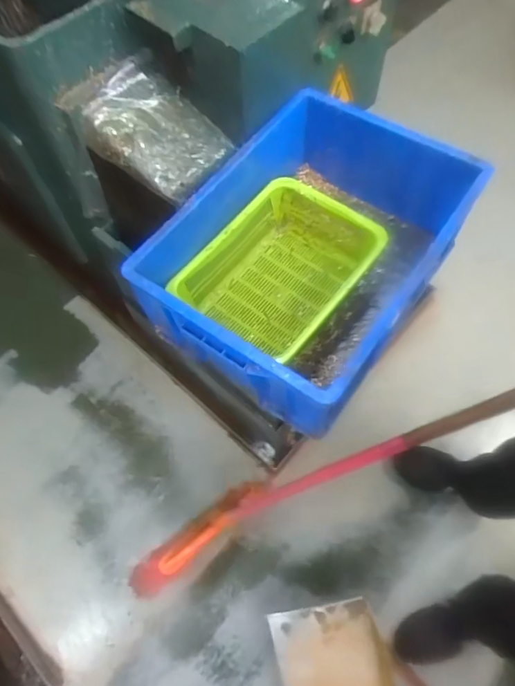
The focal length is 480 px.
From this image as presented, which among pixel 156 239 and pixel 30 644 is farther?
pixel 30 644

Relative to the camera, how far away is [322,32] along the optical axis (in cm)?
78.9

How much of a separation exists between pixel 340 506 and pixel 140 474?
1.633 ft

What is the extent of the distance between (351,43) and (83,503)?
1141 millimetres

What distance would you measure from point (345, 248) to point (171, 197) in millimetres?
306

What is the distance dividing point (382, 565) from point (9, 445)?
932 mm

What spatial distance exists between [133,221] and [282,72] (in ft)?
1.21

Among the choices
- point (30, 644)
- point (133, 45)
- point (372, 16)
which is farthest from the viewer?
point (30, 644)

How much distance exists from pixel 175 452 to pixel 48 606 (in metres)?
0.42

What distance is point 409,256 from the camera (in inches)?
33.28

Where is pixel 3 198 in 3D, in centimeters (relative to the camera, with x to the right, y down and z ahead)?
(-69.8, -39.7, 132.8)

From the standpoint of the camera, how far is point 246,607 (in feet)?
3.57

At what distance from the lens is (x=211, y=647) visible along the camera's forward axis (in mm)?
1051

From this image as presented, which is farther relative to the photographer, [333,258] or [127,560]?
[127,560]

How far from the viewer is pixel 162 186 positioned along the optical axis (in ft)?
2.54

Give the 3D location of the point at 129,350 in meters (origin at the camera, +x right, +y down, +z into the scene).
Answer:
(-0.355, 0.020, 1.341)

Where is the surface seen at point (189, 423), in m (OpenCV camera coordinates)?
(-0.174, 0.206, 1.234)

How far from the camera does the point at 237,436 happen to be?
121.3 cm

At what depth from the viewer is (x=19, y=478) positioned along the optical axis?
114.1 centimetres

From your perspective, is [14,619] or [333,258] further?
[14,619]

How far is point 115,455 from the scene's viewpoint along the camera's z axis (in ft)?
3.95

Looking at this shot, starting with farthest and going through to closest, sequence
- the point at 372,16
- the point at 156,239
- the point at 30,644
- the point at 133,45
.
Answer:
the point at 30,644
the point at 372,16
the point at 133,45
the point at 156,239

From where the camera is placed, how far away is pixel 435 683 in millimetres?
1002
